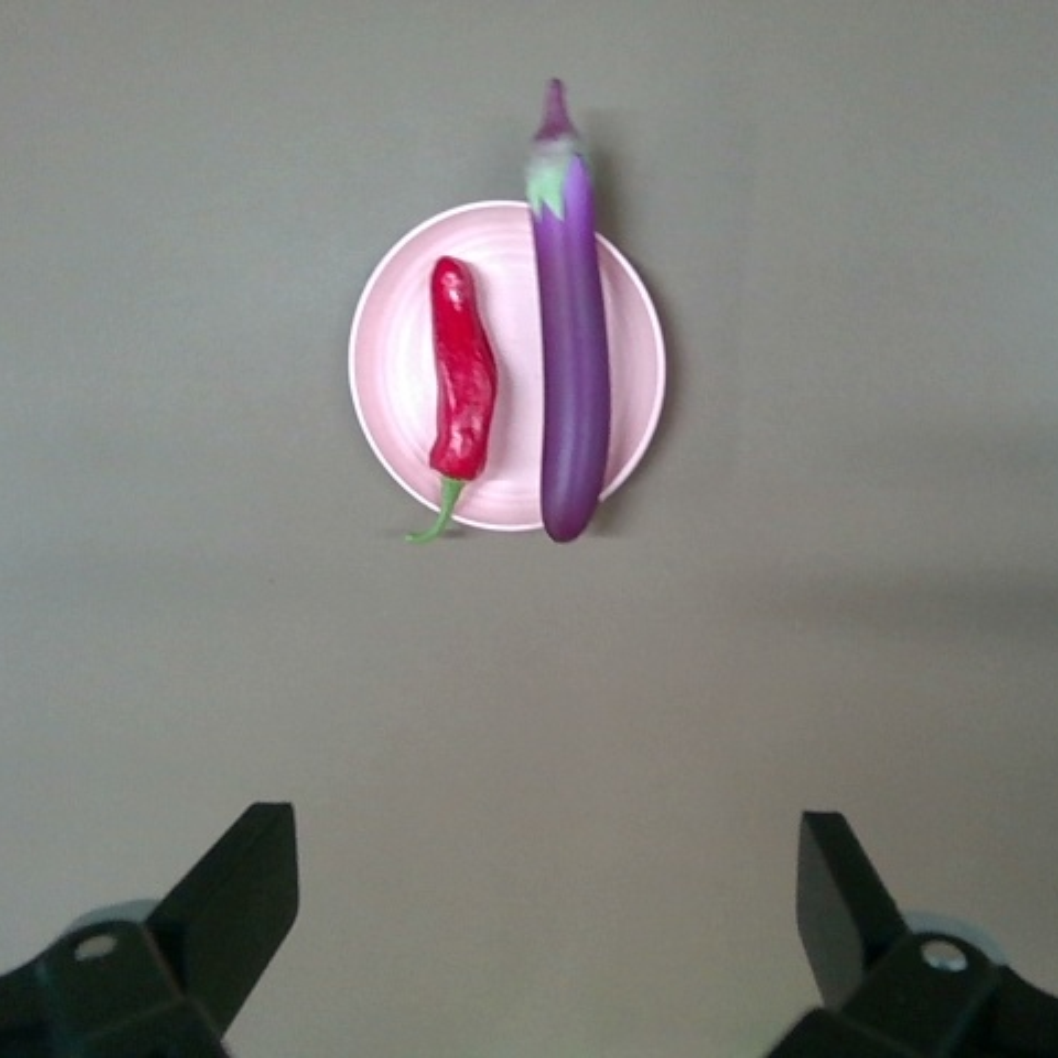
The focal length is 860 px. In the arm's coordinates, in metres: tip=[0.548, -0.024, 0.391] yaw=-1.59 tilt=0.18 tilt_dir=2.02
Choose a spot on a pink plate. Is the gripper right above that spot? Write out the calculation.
Pink plate: pixel (400, 364)
Where the gripper would land: (686, 531)
Offset right in the image ≈ -0.182 m
Offset up in the image ≈ 0.109 m
Image right, in the arm's axes = (cos(yaw), sin(yaw)) = (cos(-1.59), sin(-1.59)) = (-0.019, -1.000)
Image up, in the arm's axes = (-sin(yaw), cos(yaw)) = (1.000, -0.019)
Move = offset right * image right + offset up * image up = -0.182 * (-0.019, -1.000) + 0.109 * (1.000, -0.019) = (0.112, 0.180) m
New position = tip + move = (0.548, -0.024) + (0.112, 0.180) = (0.660, 0.156) m
Length of the move = sqrt(0.112^2 + 0.180^2) = 0.212 m
Lined up (within 0.02 m)? 0.212 >= 0.02, so no
